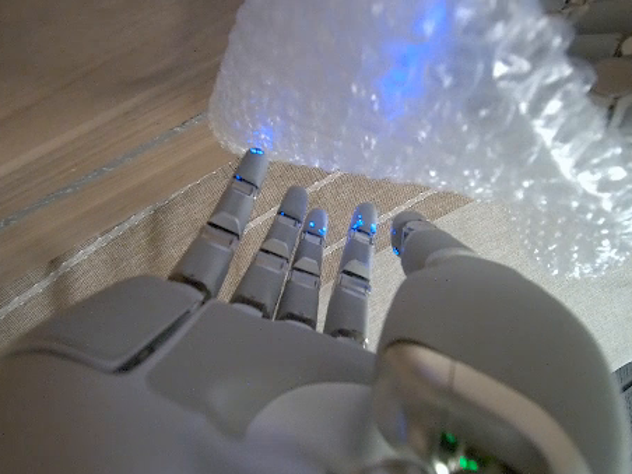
Prompt: What is the depth value of the surface at (23, 25)?
Response: ~10.5 centimetres

Prompt: In this picture, how far from the camera is the surface at (79, 175)?
Response: ~24.1 centimetres

Prompt: What distance separates the surface at (97, 24) from the camera?
Response: ~11.9 centimetres

Prompt: farther from camera: the surface at (41, 10) or the surface at (94, 217)?
Response: the surface at (94, 217)

Prompt: Depth ordering question: the surface at (613, 320) in front of the surface at (161, 175) relative to the camera? Return a boolean.
Response: false

